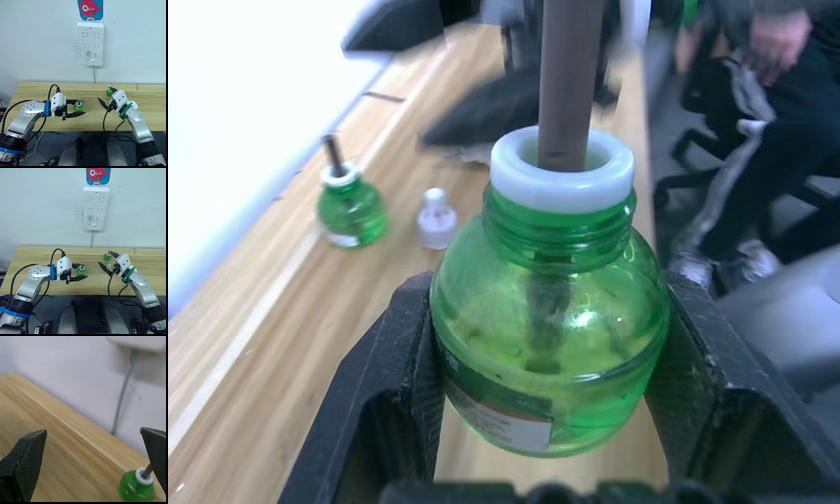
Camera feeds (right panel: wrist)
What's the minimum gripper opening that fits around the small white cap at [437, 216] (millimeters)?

27 mm

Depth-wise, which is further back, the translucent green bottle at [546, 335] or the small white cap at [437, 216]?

the small white cap

